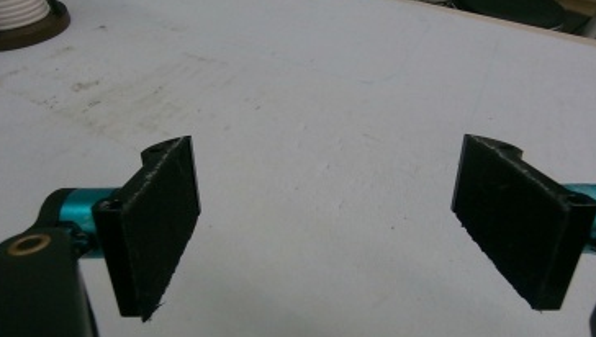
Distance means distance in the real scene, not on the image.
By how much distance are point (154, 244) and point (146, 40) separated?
328 mm

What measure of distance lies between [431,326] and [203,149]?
17.0 centimetres

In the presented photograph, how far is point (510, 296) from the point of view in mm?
171

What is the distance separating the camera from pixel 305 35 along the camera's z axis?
0.368 meters

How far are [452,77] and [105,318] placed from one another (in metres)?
0.311

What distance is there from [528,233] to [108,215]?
0.090m

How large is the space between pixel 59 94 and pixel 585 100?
43.0 cm

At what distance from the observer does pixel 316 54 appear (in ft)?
1.110

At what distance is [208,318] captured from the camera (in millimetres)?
160

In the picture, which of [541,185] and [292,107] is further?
[292,107]

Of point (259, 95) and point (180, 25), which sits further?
point (180, 25)

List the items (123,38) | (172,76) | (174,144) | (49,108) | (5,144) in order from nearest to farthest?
(174,144), (5,144), (49,108), (172,76), (123,38)

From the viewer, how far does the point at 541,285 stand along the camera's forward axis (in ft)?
0.250

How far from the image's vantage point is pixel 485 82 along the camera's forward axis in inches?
12.25

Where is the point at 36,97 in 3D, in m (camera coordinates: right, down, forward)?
(-0.205, -0.056, 0.279)

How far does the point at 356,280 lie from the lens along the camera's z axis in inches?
6.90

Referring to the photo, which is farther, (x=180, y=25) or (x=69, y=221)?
(x=180, y=25)

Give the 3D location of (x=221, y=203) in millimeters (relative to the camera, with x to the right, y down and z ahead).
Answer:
(-44, 21, 207)

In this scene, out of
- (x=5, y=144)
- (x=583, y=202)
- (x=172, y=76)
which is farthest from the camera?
(x=172, y=76)

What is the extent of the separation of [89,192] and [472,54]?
36.3 cm

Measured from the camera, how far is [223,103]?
0.914 feet

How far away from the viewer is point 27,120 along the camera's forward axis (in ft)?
0.848

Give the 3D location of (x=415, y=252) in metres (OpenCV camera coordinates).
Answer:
(0.062, 0.045, 0.187)
